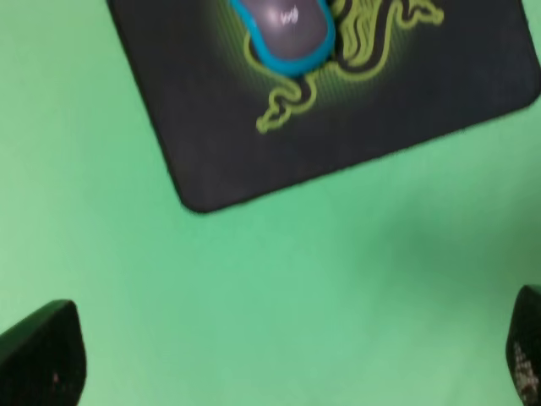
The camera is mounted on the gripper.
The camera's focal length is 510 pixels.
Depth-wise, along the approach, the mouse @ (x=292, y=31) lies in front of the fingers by 244 mm.
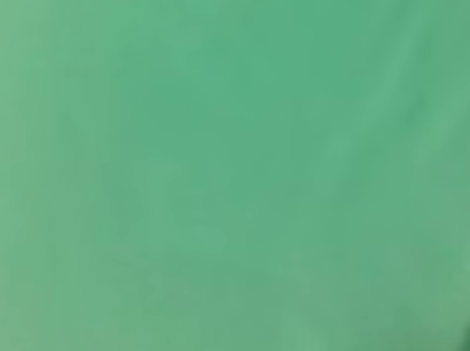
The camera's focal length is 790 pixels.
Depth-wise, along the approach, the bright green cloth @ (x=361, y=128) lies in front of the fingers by 289 mm.
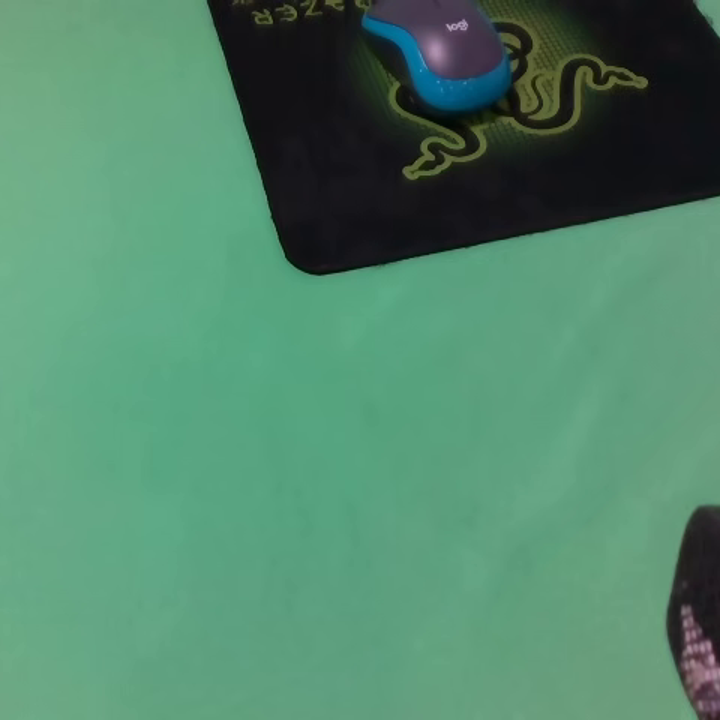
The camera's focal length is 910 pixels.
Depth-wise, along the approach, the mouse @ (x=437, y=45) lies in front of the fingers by 405 mm.
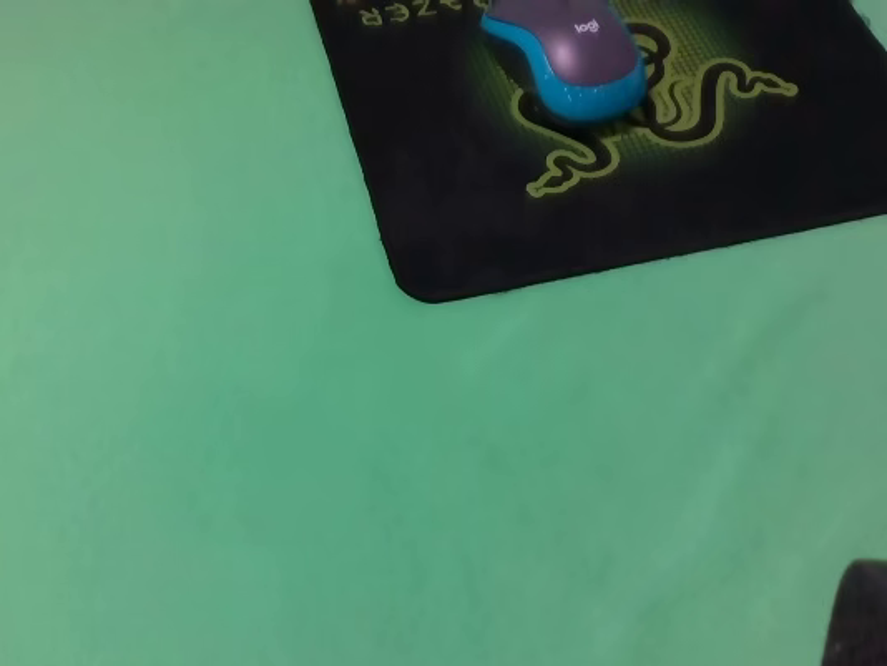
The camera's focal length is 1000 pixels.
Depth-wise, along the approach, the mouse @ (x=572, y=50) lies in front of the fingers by 404 mm.
